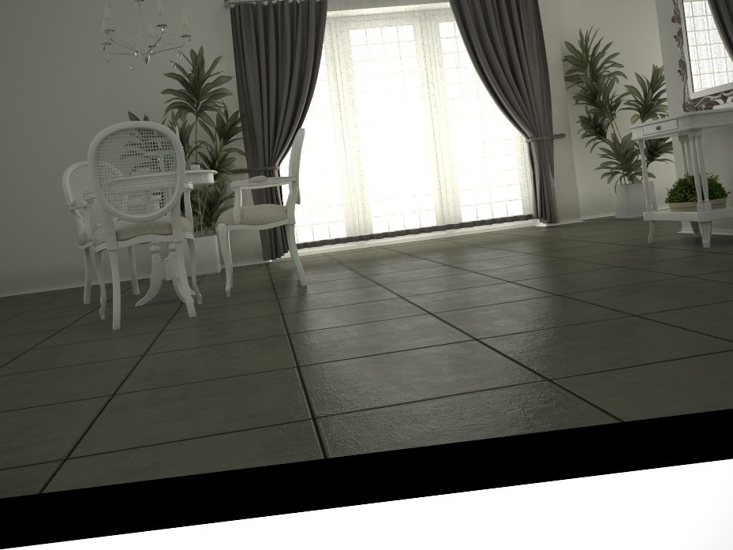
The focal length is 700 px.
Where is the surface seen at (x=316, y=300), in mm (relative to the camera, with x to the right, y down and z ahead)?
(-279, 137, 3875)

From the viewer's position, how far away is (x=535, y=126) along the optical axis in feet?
23.5

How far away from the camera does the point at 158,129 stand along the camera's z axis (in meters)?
3.53

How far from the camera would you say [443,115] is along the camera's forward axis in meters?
7.21

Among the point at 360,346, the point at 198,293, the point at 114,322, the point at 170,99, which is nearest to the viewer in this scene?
the point at 360,346

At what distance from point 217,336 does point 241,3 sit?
180 inches

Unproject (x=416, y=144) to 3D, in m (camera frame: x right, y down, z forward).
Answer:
(0.53, -1.37, 7.20)

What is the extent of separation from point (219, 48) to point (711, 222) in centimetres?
485

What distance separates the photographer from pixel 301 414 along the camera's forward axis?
5.92ft

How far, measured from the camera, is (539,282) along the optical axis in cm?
355

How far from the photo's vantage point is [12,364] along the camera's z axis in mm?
3001

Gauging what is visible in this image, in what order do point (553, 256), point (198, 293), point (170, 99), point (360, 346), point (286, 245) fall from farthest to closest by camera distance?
point (286, 245) → point (170, 99) → point (553, 256) → point (198, 293) → point (360, 346)

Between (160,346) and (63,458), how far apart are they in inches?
52.5

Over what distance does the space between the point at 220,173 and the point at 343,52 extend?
1860 millimetres

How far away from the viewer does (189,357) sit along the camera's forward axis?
8.83 feet

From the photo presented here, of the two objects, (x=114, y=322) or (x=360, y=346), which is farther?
(x=114, y=322)

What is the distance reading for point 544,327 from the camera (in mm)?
2484

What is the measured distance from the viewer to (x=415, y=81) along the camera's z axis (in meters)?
7.09

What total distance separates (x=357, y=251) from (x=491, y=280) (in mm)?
3416

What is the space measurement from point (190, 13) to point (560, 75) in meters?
3.98

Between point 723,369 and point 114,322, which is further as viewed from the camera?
point 114,322

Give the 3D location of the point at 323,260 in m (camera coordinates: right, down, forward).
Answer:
(-0.41, -0.14, 6.57)

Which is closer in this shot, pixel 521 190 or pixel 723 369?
pixel 723 369
